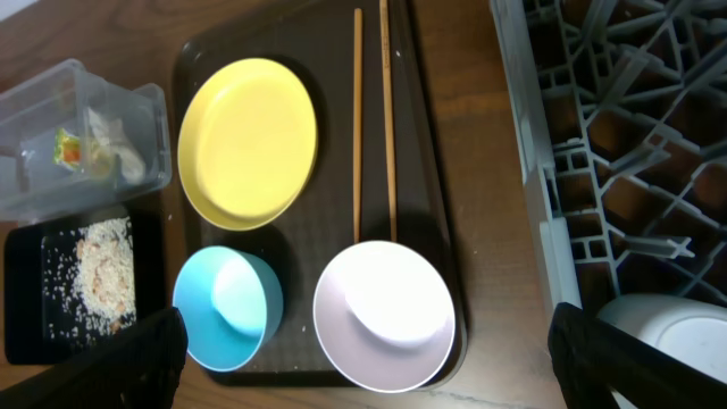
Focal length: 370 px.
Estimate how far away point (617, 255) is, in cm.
26.5
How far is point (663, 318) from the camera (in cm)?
17.9
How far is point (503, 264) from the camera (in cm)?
30.5
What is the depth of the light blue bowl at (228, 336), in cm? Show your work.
Actual size ≈ 12.1 cm
Edges: (211, 247), (247, 361)
Size in the image = sqrt((247 - 211)^2 + (361 - 247)^2) = 120 px
Depth = focal length * actual size / size in the image = 370 * 12.1 / 120 = 37.3 cm
